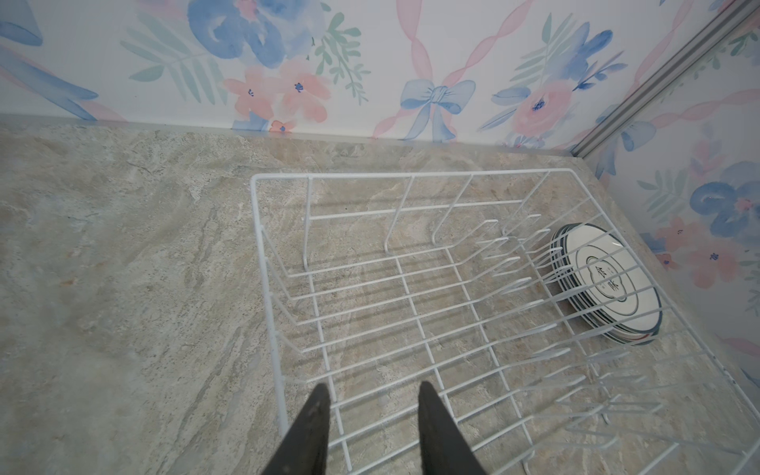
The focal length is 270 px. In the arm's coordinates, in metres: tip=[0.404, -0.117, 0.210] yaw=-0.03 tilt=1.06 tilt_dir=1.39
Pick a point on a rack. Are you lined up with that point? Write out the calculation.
Rack: at (410, 289)
Spot straight below the gripper: (314, 418)
Offset right in the picture ≈ 0.109 m
Offset up in the picture ≈ 0.136 m
Picture right, in the arm's axes = (cos(yaw), sin(yaw)) = (cos(-0.03), sin(-0.03)) = (1.000, -0.030)
Picture up, in the arm's axes = (-sin(yaw), cos(yaw)) = (0.030, 1.000)
Move = offset right · picture right + offset up · picture up = 0.109 · (1.000, -0.030) + 0.136 · (0.030, 1.000) = (0.113, 0.133) m
Goal = tip + move = (0.404, -0.117) + (0.113, 0.133) = (0.517, 0.016) m
Length of the move = √(0.113² + 0.133²) = 0.175 m
Lined up (within 0.02 m)? 0.175 ≥ 0.02, so no
